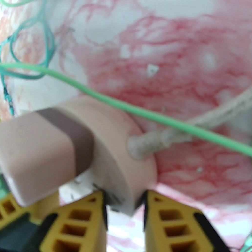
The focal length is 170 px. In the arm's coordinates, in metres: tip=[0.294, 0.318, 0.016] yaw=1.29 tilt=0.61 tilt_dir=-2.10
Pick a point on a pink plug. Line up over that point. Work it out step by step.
Pink plug: at (40, 152)
Spot straight below the gripper: (130, 201)
Gap right in the picture ≈ -0.019 m
Gap up in the picture ≈ 0.044 m
Picture right, in the arm's axes = (cos(yaw), sin(yaw)) = (cos(1.29), sin(1.29)) = (0.277, 0.961)
Picture up, in the arm's axes = (-sin(yaw), cos(yaw)) = (-0.961, 0.277)
Move = gap right · picture right + gap up · picture up = -0.019 · (0.277, 0.961) + 0.044 · (-0.961, 0.277) = (-0.048, -0.006) m
Target = tip + move = (0.294, 0.318) + (-0.048, -0.006) = (0.246, 0.312) m
Distance to move = √((-0.048)² + (-0.006)²) = 0.048 m
Lined up to begin with (within 0.02 m)? 0.048 ≥ 0.02, so no
